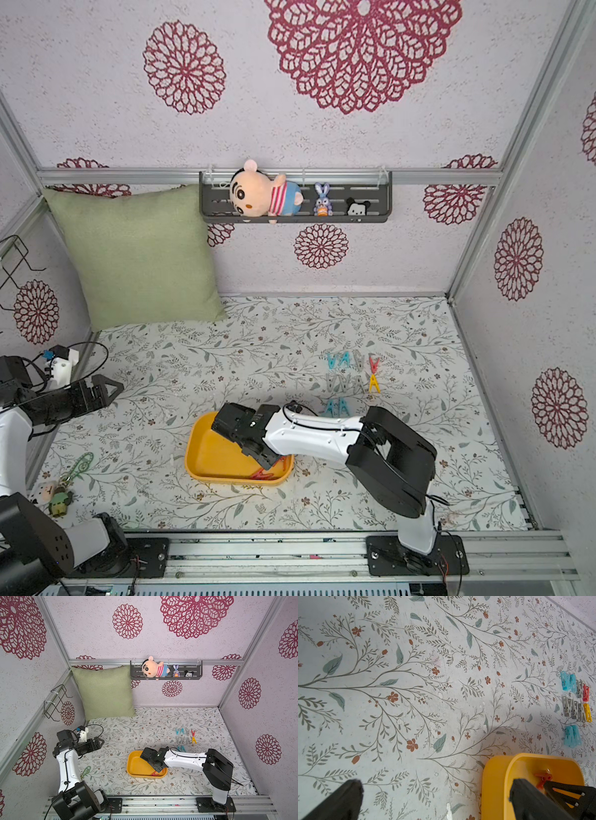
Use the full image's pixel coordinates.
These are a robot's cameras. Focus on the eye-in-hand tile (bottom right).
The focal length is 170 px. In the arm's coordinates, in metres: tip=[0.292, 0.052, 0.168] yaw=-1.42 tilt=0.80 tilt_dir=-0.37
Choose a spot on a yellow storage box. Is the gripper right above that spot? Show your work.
Yellow storage box: at (494, 794)
Spot straight below the gripper: (386, 752)
Offset right in the image ≈ 0.169 m
Offset up in the image ≈ -0.067 m
Image right, in the arm's axes = (cos(yaw), sin(yaw)) = (cos(-1.42), sin(-1.42)) = (0.150, -0.989)
Image up, in the arm's axes = (-sin(yaw), cos(yaw)) = (0.989, 0.150)
Move = offset right × image right + offset up × image up = 0.169 × (0.150, -0.989) + (-0.067) × (0.989, 0.150) = (-0.041, -0.177) m
Goal = tip + move = (0.292, 0.052) + (-0.041, -0.177) = (0.251, -0.125) m
Length of the move = √((-0.041)² + (-0.177)²) = 0.182 m
Lined up (within 0.02 m)? 0.182 ≥ 0.02, so no
